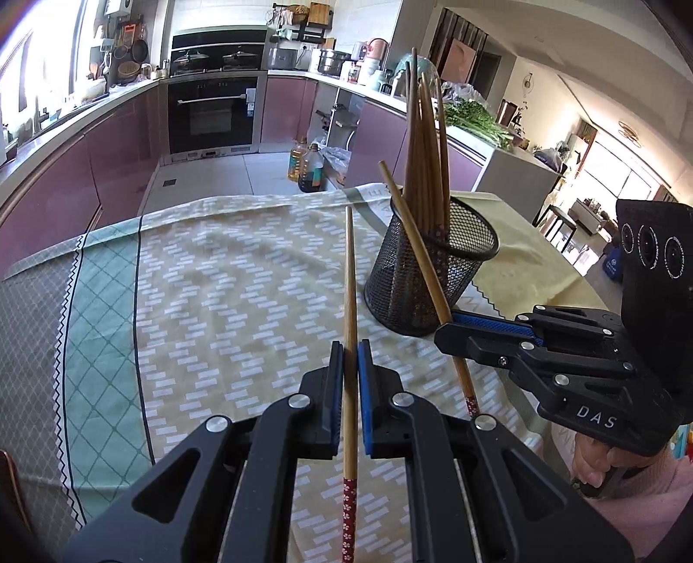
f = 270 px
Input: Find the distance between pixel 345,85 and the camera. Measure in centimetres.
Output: 125.3 cm.
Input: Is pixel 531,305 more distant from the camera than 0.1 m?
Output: Yes.
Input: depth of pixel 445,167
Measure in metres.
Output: 0.200 m.
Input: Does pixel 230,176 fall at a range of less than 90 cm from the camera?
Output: No.
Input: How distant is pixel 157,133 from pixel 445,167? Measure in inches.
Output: 92.8 in.
